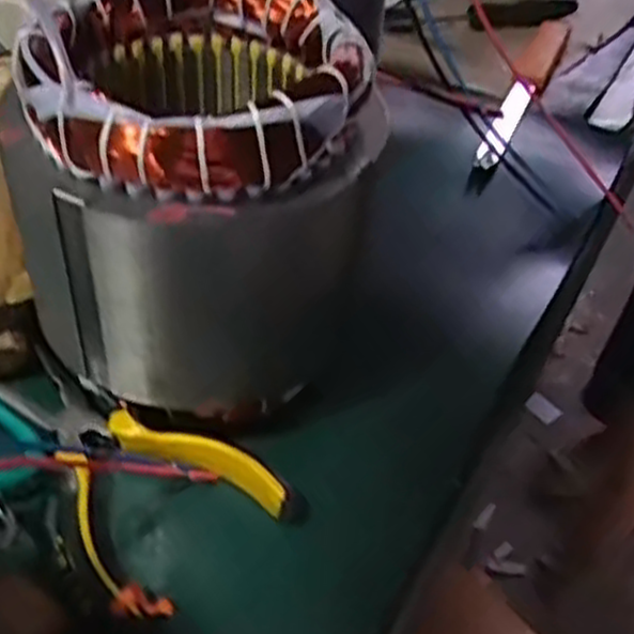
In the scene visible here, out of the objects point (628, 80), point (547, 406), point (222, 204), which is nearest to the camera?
point (222, 204)

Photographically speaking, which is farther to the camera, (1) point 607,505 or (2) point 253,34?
(1) point 607,505

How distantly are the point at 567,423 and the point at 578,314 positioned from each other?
1.146ft

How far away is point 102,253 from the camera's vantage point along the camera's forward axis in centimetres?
31.9

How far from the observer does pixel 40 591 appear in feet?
1.07

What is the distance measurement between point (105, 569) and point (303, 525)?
8.6 cm

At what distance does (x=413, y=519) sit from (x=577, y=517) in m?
1.13

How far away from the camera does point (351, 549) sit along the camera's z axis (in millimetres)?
359

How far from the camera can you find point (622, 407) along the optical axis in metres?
1.35

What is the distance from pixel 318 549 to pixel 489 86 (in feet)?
1.52

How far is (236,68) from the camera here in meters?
0.40

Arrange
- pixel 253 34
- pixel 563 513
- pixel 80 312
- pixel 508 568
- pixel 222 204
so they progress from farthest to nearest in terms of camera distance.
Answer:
pixel 563 513
pixel 508 568
pixel 253 34
pixel 80 312
pixel 222 204

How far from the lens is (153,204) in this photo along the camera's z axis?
0.31 metres

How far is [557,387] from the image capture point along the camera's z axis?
5.286ft

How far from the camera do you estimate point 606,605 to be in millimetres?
1192

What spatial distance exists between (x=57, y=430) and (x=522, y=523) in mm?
1204

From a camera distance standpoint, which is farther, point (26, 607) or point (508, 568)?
point (508, 568)

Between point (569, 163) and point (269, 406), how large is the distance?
0.29m

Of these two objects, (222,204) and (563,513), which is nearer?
(222,204)

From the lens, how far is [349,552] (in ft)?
1.18

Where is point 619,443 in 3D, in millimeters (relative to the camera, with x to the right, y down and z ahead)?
(490, 204, 1375)

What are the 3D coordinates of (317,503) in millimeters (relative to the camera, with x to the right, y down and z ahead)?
(0, 82, 378)

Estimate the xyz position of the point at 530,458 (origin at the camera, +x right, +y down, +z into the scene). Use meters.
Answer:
(0.365, 0.241, 1.453)
